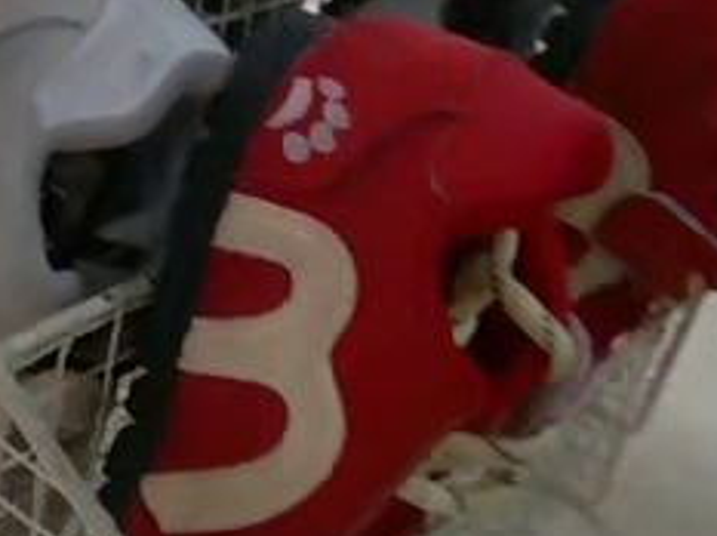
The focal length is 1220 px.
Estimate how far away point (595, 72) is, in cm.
30.6
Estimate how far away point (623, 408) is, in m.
0.409
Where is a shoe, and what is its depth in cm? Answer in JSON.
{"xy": [373, 152], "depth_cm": 21.4}
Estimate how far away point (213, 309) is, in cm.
22.0
